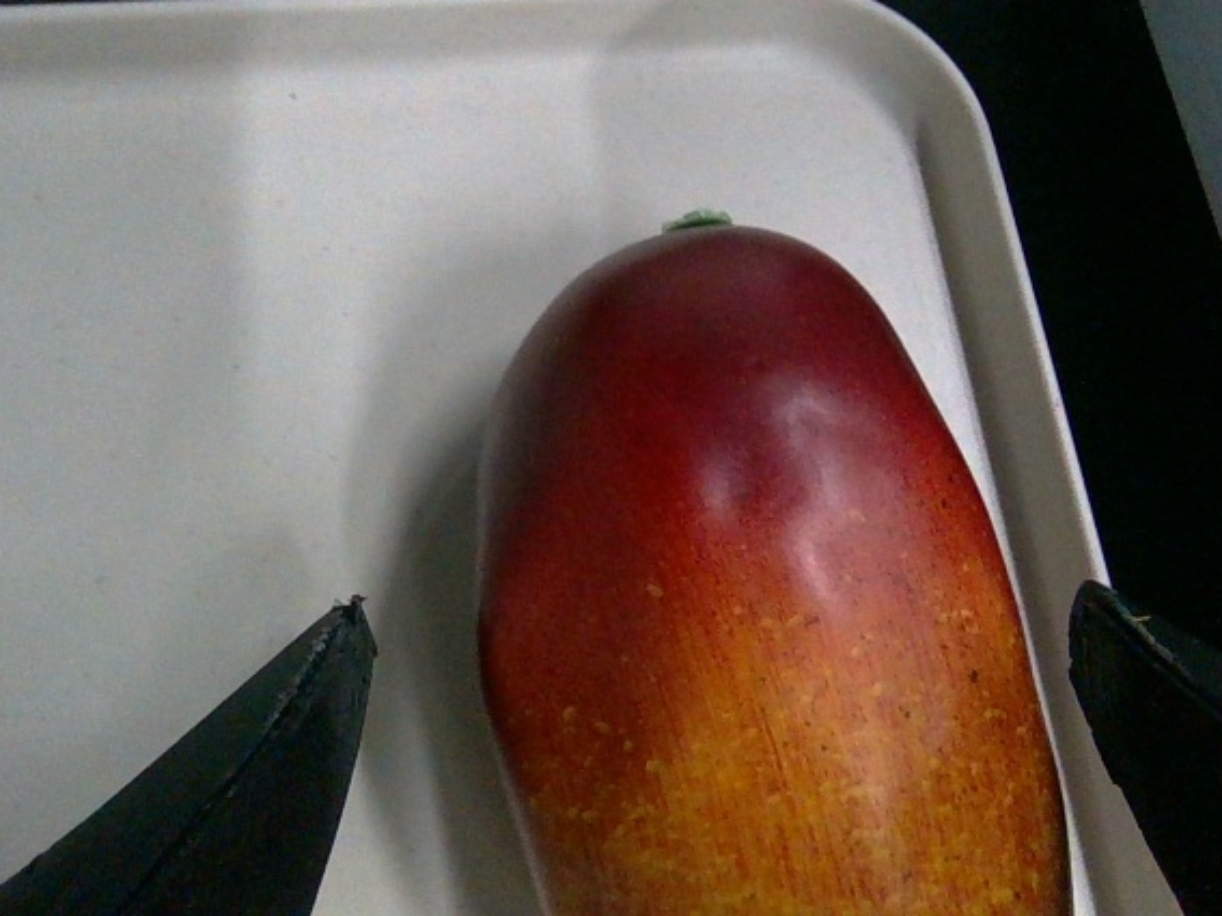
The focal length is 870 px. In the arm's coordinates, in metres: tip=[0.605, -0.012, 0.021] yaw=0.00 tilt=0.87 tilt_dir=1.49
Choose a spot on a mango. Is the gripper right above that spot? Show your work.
Mango: at (770, 595)
Where the gripper would land: (713, 610)
Offset right in the picture: about 0.000 m
Offset up in the picture: about -0.002 m
Picture right, in the arm's axes = (cos(yaw), sin(yaw)) = (cos(0.00), sin(0.00)) = (1.000, 0.000)
Picture up, in the arm's axes = (-sin(yaw), cos(yaw)) = (0.000, 1.000)
Move = offset right * picture right + offset up * picture up = 0.000 * (1.000, 0.000) + (-0.002) * (0.000, 1.000) = (0.000, -0.002) m
Goal = tip + move = (0.605, -0.012) + (0.000, -0.002) = (0.605, -0.014) m
Distance to move = sqrt(0.000^2 + (-0.002)^2) = 0.002 m
Lined up (within 0.02 m)? 0.002 < 0.02, so yes
